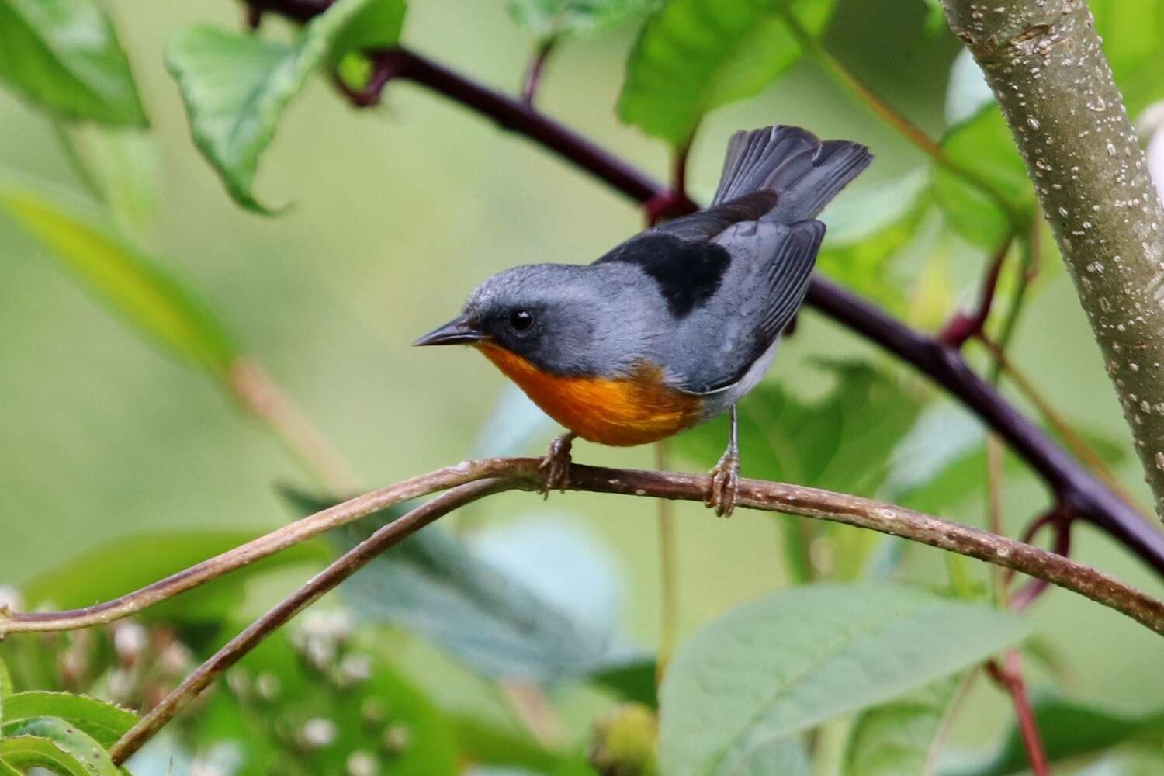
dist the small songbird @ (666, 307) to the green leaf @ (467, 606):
10 cm
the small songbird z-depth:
57 cm
